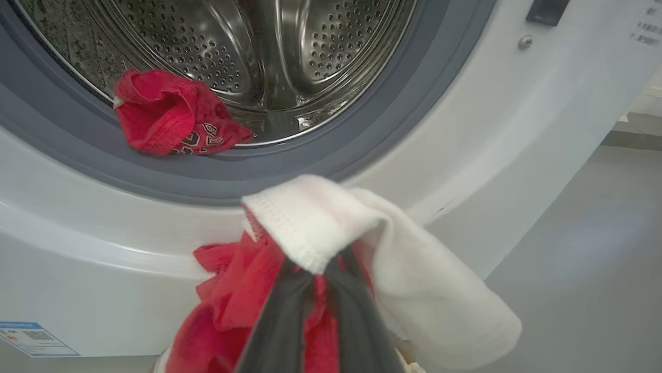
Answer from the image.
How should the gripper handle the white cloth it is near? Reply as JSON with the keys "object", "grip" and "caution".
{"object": "white cloth", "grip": "pinch a thick fold firmly between the jaws", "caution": "lift slowly so it does not slip or snag"}
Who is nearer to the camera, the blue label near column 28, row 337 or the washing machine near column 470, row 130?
the washing machine
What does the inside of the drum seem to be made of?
Shiny perforated metal
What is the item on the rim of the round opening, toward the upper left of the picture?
It is a crumpled piece of red fabric with some dark printing on it.
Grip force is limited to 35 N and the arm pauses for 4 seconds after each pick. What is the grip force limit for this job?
35 N
